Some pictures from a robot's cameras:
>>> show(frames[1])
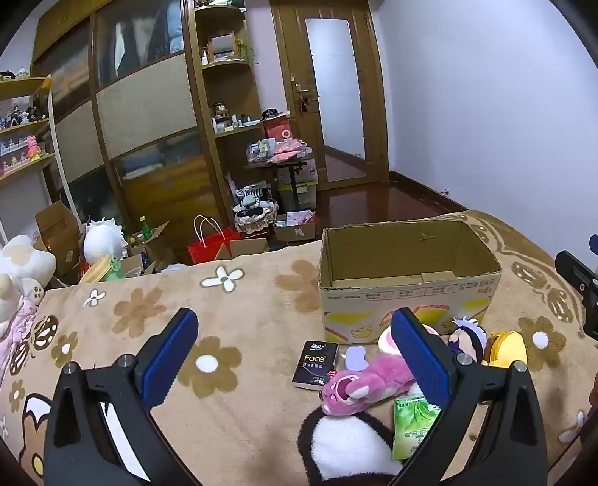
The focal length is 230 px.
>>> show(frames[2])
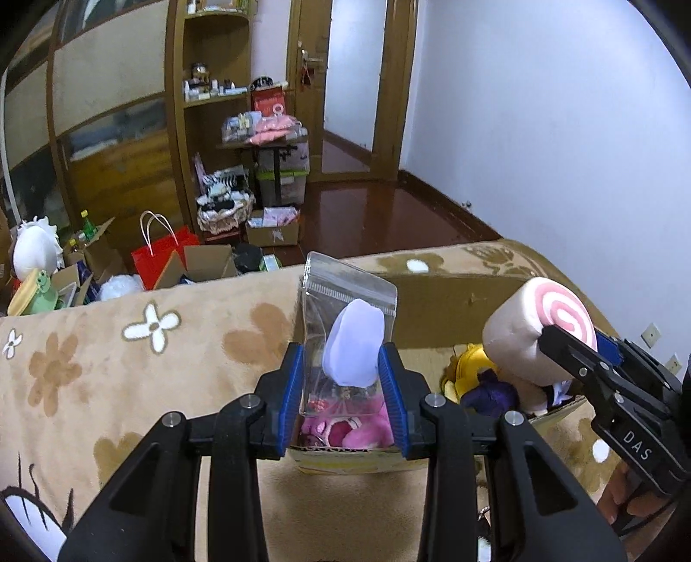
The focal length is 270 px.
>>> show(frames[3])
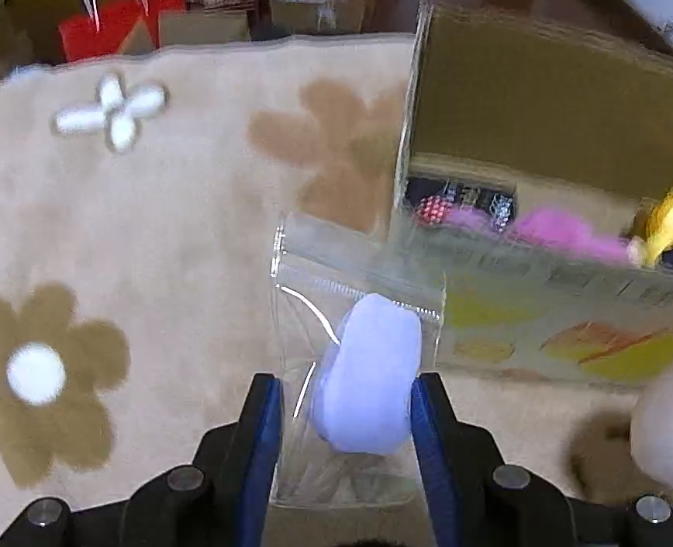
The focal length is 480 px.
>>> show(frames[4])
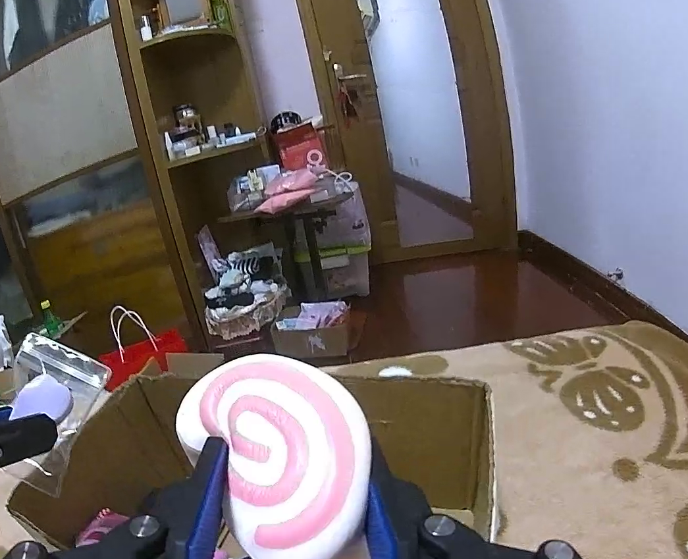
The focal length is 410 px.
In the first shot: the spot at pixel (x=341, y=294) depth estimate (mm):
249
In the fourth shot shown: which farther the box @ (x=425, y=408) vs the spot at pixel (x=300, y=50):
spot at pixel (x=300, y=50)
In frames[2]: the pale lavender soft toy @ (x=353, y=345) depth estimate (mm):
114
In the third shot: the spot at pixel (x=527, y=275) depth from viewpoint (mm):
148
